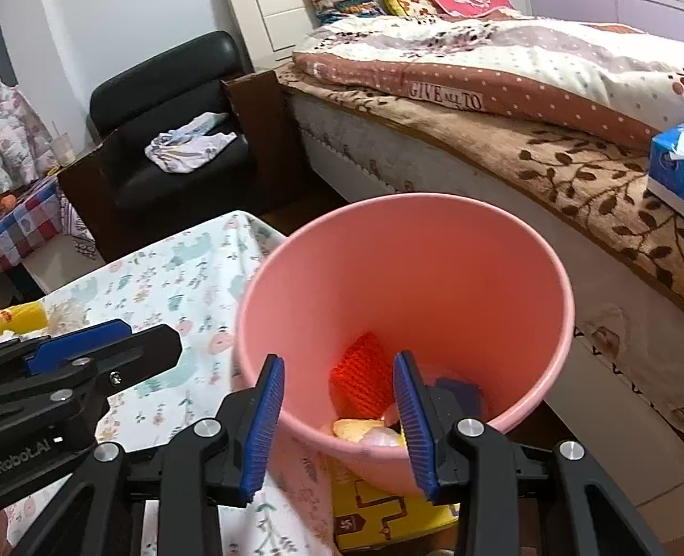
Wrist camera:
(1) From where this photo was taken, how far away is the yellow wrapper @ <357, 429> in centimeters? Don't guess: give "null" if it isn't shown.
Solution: around 35 centimeters
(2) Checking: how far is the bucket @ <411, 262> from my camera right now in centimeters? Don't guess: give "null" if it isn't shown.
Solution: around 32 centimeters
